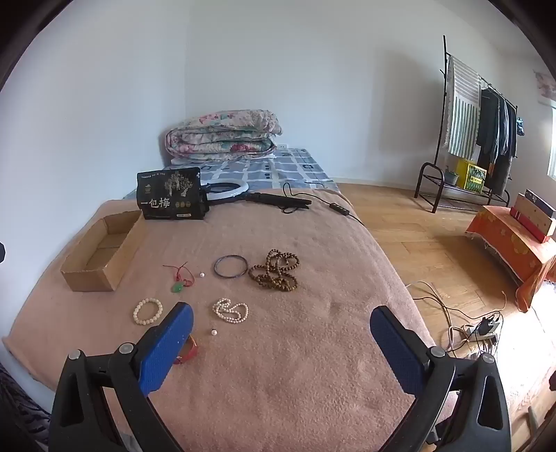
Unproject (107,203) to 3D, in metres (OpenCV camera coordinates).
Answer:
(-0.724, -0.162, 0.678)

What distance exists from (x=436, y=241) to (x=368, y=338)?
1.23m

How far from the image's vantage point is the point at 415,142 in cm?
164.8

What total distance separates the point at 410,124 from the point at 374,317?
2.23 metres

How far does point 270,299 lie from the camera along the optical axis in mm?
362

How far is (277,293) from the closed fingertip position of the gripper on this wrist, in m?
0.25

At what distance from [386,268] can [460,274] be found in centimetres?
87.7

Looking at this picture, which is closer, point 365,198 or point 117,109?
point 117,109

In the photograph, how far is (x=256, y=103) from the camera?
1.47m

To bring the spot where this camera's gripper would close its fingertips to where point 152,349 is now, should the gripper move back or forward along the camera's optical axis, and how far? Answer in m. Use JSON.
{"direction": "back", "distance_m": 0.063}

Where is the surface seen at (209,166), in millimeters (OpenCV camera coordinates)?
(-413, -450, 1171)

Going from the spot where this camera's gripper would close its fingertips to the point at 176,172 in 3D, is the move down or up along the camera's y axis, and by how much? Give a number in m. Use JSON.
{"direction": "up", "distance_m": 0.237}

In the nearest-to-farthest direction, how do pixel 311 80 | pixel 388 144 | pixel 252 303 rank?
pixel 252 303, pixel 311 80, pixel 388 144

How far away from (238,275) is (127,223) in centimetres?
40.7

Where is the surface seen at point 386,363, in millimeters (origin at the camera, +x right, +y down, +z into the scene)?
(160, 181, 252)

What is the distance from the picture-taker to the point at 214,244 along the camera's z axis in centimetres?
49.2

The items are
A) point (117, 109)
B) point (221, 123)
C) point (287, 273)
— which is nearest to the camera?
point (287, 273)

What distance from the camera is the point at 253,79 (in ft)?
4.43

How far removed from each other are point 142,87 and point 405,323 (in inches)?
58.03

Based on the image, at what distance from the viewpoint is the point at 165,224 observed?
574 millimetres

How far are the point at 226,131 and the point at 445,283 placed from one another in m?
1.50

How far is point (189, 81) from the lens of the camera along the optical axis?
128.8cm

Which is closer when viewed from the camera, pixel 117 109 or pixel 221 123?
pixel 117 109

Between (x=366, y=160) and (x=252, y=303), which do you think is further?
(x=366, y=160)

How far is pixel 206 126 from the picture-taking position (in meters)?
1.11

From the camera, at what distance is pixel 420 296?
30.30 inches

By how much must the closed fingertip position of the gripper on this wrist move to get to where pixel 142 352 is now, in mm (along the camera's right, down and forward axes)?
(-54, 7, -66)
